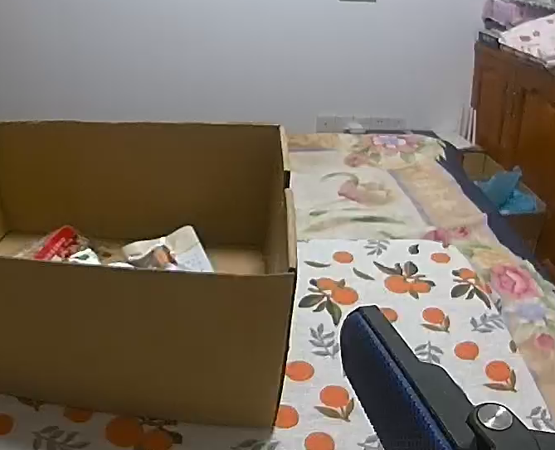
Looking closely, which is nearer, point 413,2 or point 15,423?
point 15,423

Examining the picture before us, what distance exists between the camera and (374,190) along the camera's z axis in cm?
128.9

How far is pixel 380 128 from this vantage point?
2346 mm

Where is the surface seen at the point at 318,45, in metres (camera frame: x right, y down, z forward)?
(0.203, -0.769, 2.131)

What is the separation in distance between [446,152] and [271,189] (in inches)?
46.54

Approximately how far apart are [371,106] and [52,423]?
2.18m

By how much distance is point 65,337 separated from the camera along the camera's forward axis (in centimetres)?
27.0

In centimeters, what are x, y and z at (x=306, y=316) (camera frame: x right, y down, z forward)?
(2.5, 7.4, 41.5)

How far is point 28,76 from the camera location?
2059 millimetres

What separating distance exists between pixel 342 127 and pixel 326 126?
0.07 m

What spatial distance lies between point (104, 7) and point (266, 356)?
207.7 cm

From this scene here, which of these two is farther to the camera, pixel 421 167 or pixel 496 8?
pixel 496 8

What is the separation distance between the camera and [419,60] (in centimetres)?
219.9

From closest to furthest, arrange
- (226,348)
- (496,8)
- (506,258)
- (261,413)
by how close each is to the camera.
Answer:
(226,348) → (261,413) → (506,258) → (496,8)

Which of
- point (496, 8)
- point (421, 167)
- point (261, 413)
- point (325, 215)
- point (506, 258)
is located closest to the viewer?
point (261, 413)

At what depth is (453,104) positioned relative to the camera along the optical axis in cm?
231.3

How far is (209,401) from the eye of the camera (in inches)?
11.66

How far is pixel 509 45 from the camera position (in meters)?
1.74

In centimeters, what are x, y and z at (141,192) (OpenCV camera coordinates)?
(-13.0, -3.1, 47.8)

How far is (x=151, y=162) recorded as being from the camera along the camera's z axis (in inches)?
18.30

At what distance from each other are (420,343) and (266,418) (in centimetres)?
14.8

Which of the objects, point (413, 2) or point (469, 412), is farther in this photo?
point (413, 2)

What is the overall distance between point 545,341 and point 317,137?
98.7 centimetres
